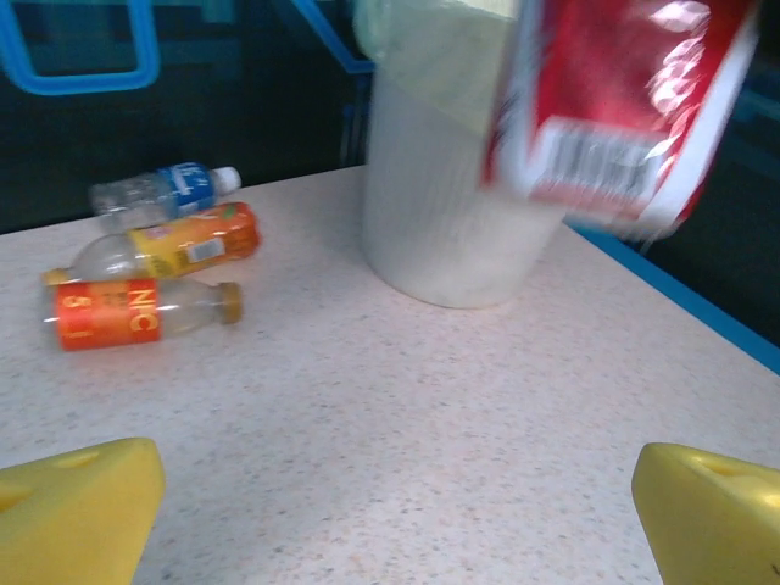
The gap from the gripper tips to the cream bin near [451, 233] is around 394 millimeters.
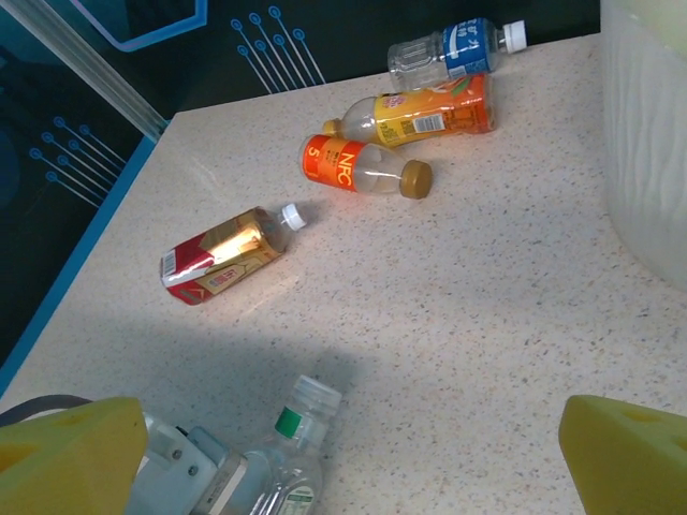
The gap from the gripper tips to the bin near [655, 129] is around 229 millimeters.
